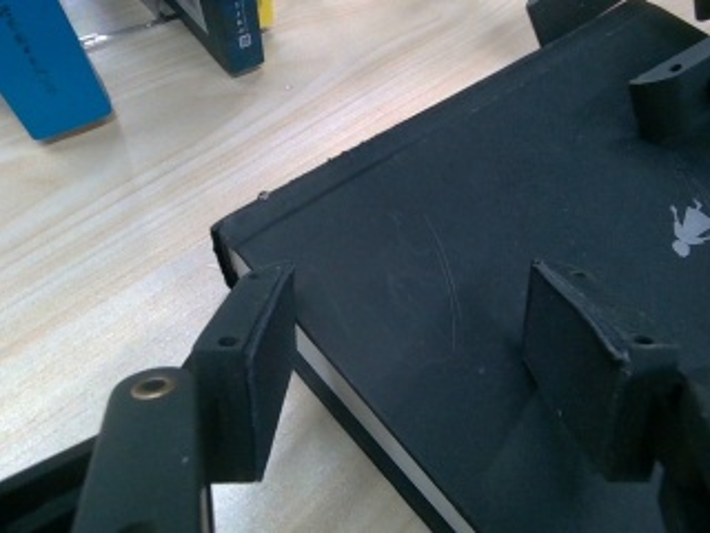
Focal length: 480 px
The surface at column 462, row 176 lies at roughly 12.6 centimetres from the camera.
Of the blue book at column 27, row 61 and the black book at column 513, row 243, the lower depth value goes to the black book.
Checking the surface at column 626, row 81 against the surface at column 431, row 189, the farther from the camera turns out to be the surface at column 626, row 81.
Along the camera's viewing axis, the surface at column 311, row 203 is 11.5 centimetres out.
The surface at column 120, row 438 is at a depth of 5.5 centimetres.
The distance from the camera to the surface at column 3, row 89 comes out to 15.1 centimetres.
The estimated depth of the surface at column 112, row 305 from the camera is 14.5 centimetres.
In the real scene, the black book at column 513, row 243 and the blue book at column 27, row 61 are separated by 15.4 centimetres, point to point.
